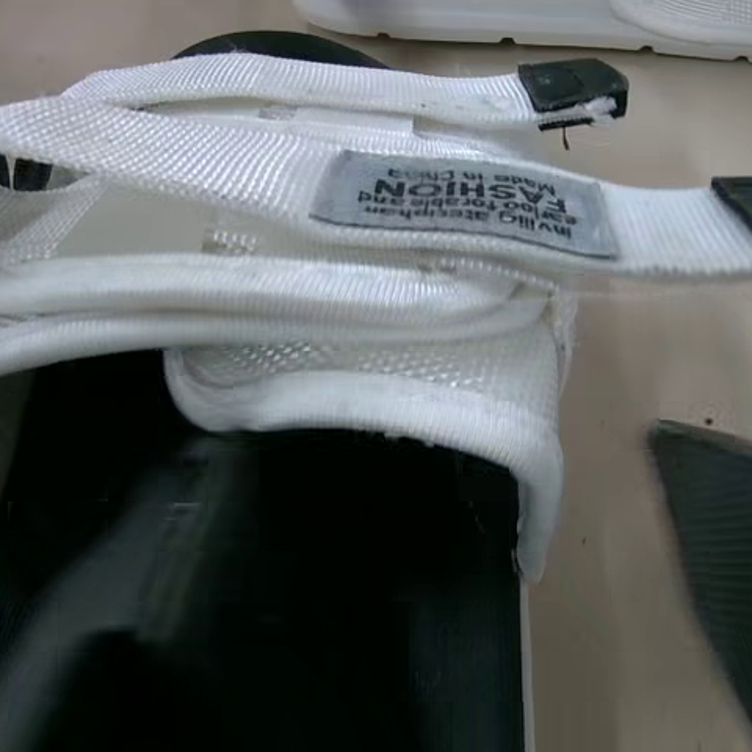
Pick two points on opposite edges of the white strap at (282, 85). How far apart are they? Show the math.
Physical size ≈ 9.9 cm
Opposite edges: (94, 74), (616, 106)
Size in pixels = √((616 - 94)² + (106 - 74)²) = 523 px
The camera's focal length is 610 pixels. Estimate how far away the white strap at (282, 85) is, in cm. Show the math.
Distance from the camera = focal length × physical size / size in pixels = 610 × 9.9 / 523 = 11.5 cm
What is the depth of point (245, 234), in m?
0.078
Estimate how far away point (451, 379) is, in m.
0.073
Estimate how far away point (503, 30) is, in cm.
20.9
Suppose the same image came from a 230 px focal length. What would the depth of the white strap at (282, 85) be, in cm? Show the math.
Distance from the camera = focal length × physical size / size in pixels = 230 × 9.9 / 523 = 4.4 cm
